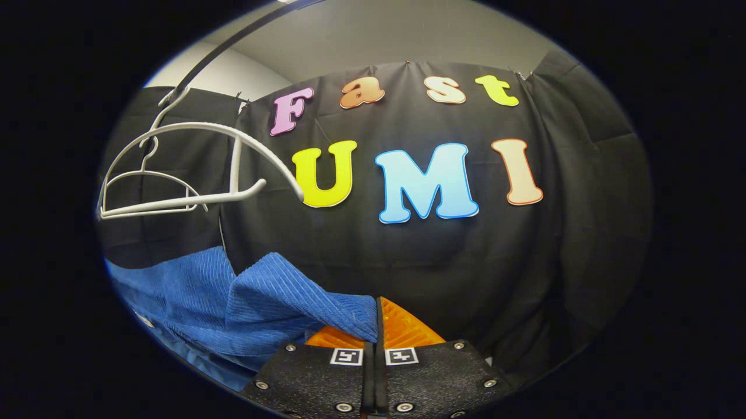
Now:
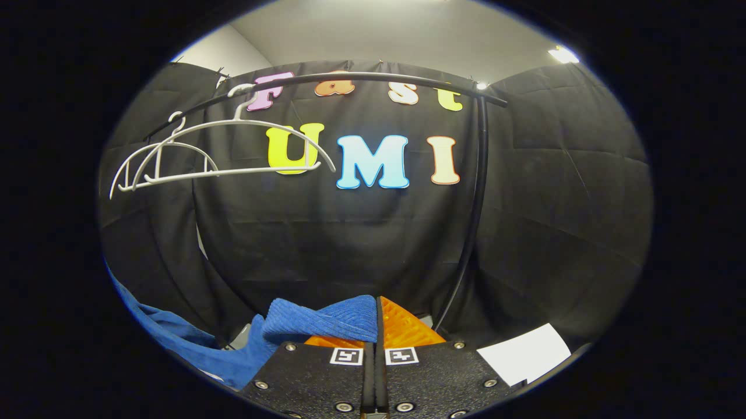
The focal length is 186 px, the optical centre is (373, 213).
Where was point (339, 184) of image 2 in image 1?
[383, 217]
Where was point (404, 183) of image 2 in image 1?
[472, 208]
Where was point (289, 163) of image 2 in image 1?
[320, 194]
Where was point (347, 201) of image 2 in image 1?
[395, 240]
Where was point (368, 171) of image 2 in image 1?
[419, 196]
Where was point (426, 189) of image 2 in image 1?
[501, 215]
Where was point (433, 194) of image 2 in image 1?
[512, 220]
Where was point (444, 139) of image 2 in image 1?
[513, 143]
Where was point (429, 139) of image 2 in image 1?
[494, 145]
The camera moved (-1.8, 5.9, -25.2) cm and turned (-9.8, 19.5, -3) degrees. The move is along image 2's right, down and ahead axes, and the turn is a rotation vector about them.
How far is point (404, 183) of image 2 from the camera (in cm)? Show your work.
In image 1: (472, 208)
Lens distortion: too large to triangulate
Depth ≈ 91.1 cm
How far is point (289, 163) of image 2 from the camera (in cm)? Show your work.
In image 1: (320, 194)
Lens distortion: too large to triangulate
Depth ≈ 88.8 cm
